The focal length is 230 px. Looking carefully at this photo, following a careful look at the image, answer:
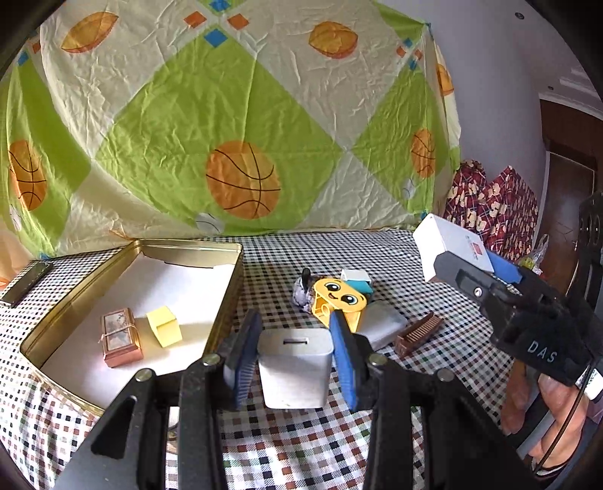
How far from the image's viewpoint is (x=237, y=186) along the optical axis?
42.4cm

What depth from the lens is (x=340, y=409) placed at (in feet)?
0.527

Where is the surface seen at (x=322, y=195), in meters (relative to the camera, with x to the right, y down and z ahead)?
(0.063, -0.143, 0.511)

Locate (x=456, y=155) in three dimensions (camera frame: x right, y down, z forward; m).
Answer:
(0.612, -0.388, 0.652)

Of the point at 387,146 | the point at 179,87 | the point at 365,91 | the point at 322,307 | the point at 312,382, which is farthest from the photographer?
the point at 387,146

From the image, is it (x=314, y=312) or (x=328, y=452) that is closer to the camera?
(x=328, y=452)

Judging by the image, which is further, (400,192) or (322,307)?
(400,192)

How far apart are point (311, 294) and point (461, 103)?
950mm

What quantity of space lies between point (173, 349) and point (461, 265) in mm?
252

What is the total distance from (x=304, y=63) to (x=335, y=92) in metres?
0.099

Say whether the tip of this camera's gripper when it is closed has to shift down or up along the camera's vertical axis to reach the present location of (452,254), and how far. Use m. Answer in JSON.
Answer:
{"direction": "up", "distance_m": 0.037}

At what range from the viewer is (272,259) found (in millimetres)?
414

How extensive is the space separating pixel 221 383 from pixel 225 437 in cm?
11.1

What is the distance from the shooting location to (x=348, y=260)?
0.445 m

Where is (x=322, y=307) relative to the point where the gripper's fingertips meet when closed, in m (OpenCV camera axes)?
(0.029, 0.016, 0.100)

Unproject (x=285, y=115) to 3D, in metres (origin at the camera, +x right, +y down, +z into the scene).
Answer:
(-0.020, -0.287, 0.400)

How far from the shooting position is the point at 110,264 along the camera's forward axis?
257 mm

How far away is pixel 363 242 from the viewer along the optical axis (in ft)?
1.748

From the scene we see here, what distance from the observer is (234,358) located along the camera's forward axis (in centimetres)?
7.7

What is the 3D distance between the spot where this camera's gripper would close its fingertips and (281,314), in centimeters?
15.1

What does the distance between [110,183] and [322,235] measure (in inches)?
19.38

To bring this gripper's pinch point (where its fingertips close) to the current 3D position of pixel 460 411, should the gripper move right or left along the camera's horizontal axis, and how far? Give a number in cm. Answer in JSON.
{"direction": "right", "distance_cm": 5.3}

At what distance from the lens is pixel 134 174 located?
33.6cm

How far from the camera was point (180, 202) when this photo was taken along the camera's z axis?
1.319 feet

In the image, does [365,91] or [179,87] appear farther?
[365,91]

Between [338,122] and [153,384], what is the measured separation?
1.793ft

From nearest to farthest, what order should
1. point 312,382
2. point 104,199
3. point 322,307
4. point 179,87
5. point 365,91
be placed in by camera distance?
point 312,382
point 322,307
point 179,87
point 104,199
point 365,91
